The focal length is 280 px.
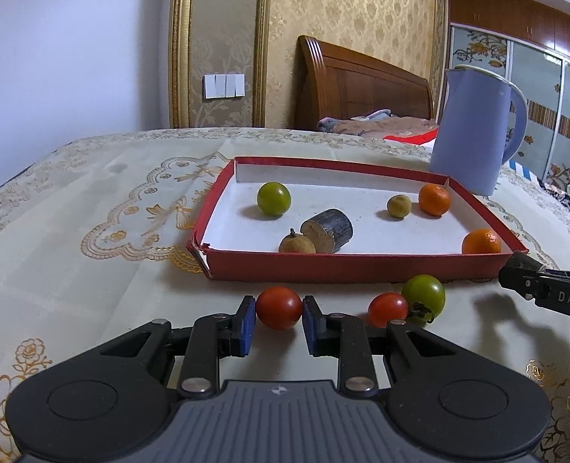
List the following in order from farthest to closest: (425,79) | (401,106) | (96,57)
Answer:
1. (425,79)
2. (401,106)
3. (96,57)

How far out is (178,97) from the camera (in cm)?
81.2

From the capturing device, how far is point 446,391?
51 mm

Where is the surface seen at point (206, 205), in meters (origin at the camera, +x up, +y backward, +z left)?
(0.024, -0.242, 0.070)

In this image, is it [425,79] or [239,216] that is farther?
[425,79]

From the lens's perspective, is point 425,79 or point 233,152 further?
point 425,79

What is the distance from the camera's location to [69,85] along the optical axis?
0.587 m

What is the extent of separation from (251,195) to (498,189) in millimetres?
529

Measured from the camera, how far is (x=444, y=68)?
2582 millimetres

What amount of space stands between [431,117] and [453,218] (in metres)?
2.560

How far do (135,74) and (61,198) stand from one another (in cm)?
68.7

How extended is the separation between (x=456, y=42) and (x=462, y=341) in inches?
159.47

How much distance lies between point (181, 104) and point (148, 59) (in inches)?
8.76

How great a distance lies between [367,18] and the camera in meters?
1.345

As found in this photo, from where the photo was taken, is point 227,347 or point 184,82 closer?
point 227,347

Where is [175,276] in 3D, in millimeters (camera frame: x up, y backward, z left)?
(-35, -205, 86)

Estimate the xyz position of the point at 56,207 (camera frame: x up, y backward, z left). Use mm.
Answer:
(35, -285, 311)

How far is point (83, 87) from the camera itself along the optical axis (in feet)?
2.062

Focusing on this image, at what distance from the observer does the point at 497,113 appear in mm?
362

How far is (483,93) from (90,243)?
0.617 m

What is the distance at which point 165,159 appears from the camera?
439 millimetres

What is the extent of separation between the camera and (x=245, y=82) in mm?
980

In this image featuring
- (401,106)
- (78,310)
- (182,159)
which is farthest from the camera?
(401,106)
